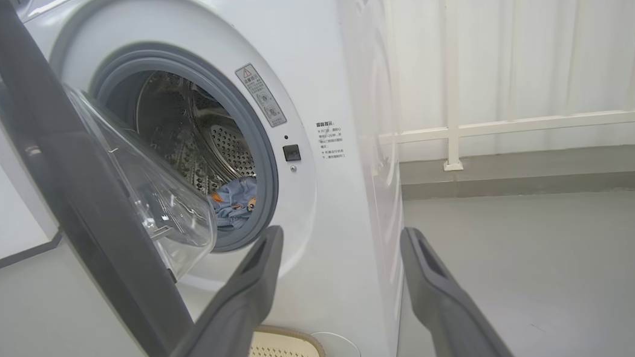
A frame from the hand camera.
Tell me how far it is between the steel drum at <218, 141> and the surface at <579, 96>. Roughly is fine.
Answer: Looks like 1.28 m.
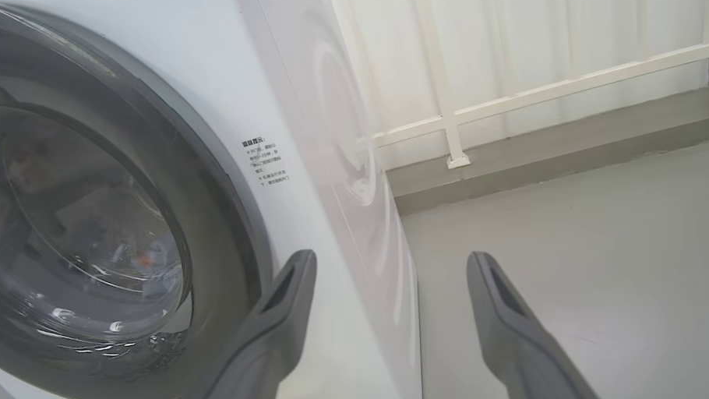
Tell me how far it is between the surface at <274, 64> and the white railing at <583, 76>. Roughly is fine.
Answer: Looks like 1.15 m.
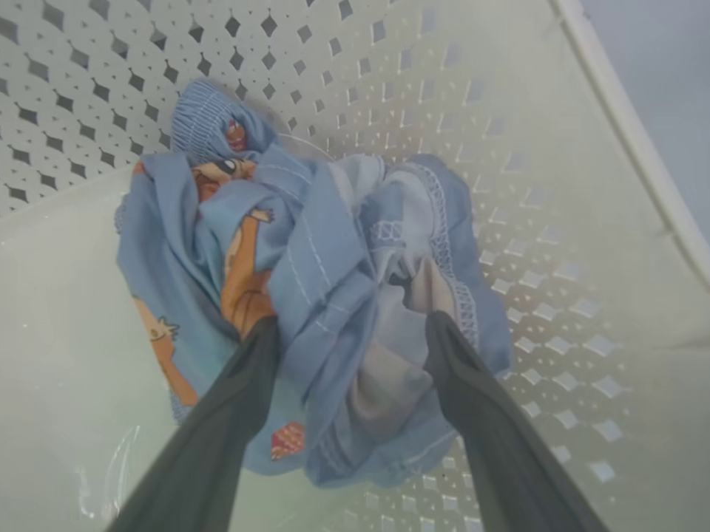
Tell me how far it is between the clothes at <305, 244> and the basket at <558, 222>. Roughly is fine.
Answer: Looks like 0.08 m.
